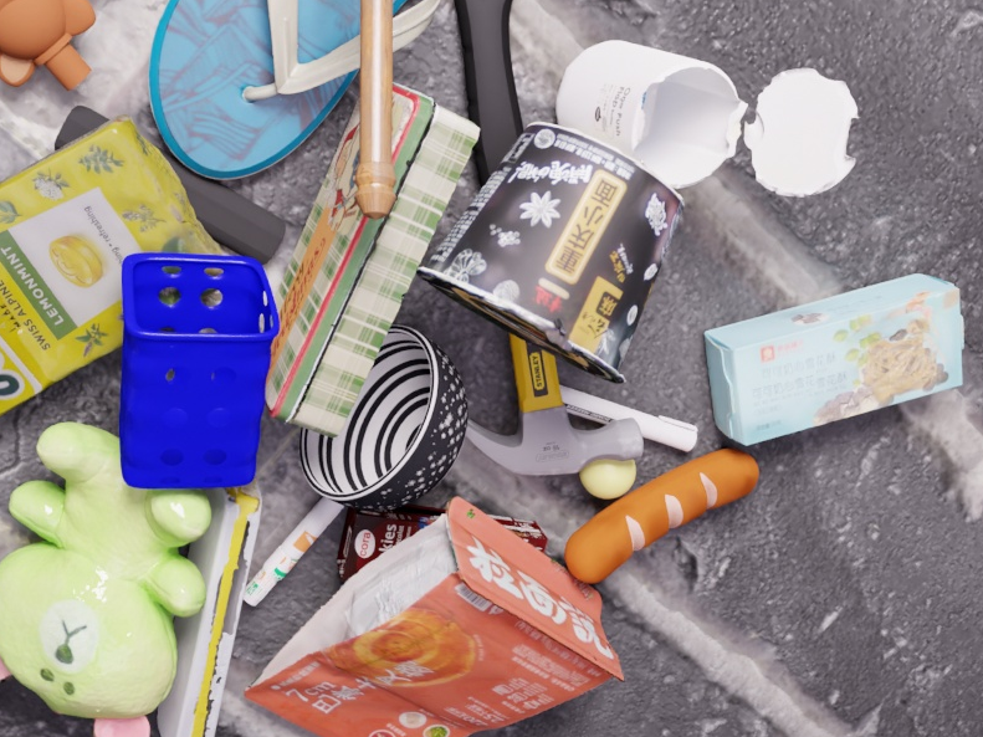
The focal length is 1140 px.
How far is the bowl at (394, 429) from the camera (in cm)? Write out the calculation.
Endpoints: (444, 352), (320, 496)
Real size: about 12.4 cm
Apparent size = sqrt((444 - 320)^2 + (496 - 352)^2) = 190 px
Distance = focal length * real size / apparent size = 1140 * 12.4 / 190 = 74.4 cm
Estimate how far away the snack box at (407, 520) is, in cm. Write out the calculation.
Endpoints: (336, 558), (541, 527)
Real size: about 14.8 cm
Apparent size = sqrt((541 - 336)^2 + (558 - 527)^2) = 207 px
Distance = focal length * real size / apparent size = 1140 * 14.8 / 207 = 81.5 cm
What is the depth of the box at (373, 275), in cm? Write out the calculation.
Endpoints: (427, 94), (282, 419)
Real size: about 21.5 cm
Apparent size = sqrt((427 - 282)^2 + (419 - 94)^2) = 356 px
Distance = focal length * real size / apparent size = 1140 * 21.5 / 356 = 68.8 cm
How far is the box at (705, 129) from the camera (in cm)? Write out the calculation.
Endpoints: (555, 115), (855, 161)
Real size: about 18.2 cm
Apparent size = sqrt((855 - 555)^2 + (161 - 115)^2) = 304 px
Distance = focal length * real size / apparent size = 1140 * 18.2 / 304 = 68.2 cm
